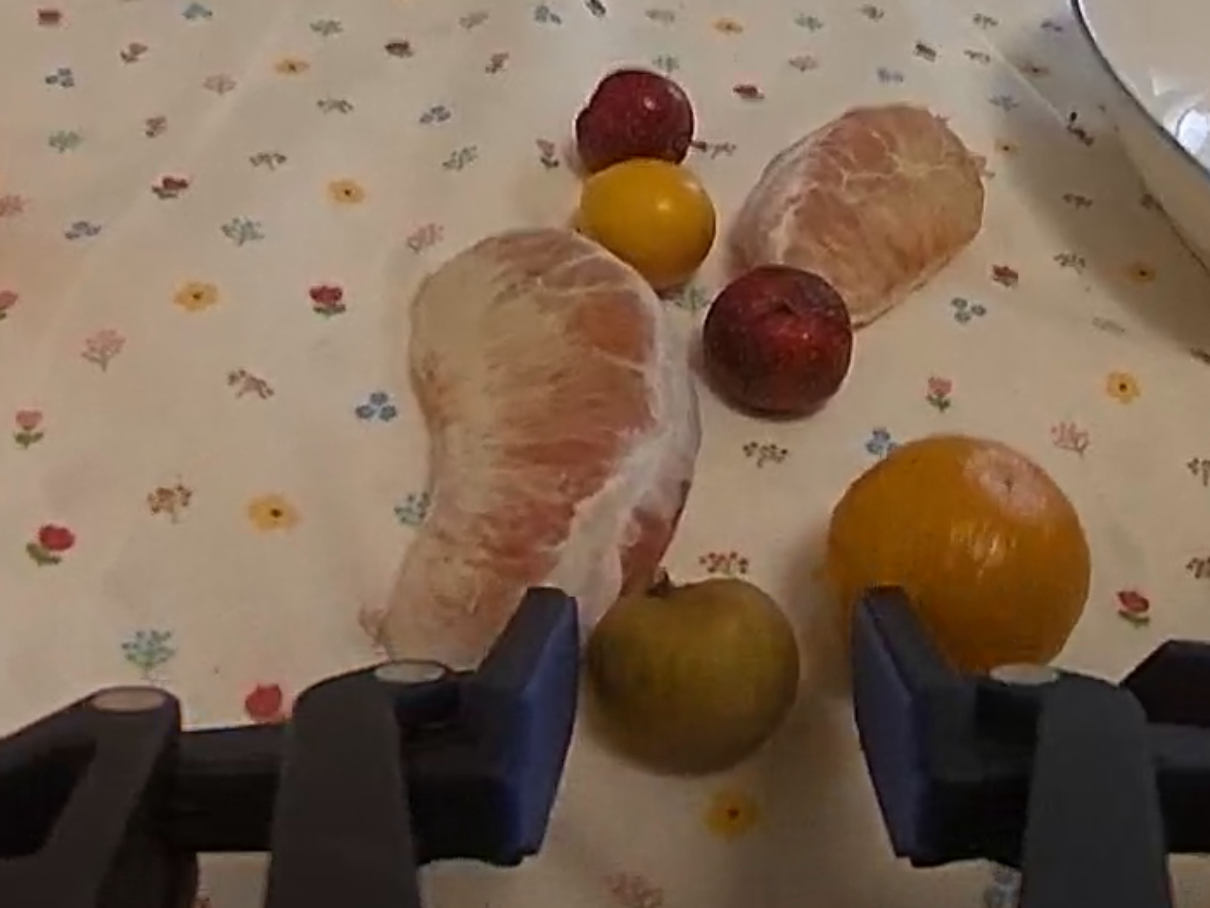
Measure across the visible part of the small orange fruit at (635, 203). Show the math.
True span: about 2.6 cm
Endpoints: (595, 173), (704, 255)
Span in pixels = sqrt((704 - 595)^2 + (255 - 173)^2) = 136 px
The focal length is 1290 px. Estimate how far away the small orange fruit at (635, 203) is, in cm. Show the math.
Distance = focal length * true span / span in pixels = 1290 * 2.6 / 136 = 24.7 cm
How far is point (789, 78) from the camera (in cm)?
31.9
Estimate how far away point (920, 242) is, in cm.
26.0
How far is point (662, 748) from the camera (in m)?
0.17
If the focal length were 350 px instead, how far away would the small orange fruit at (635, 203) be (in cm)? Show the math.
Distance = focal length * true span / span in pixels = 350 * 2.6 / 136 = 6.7 cm
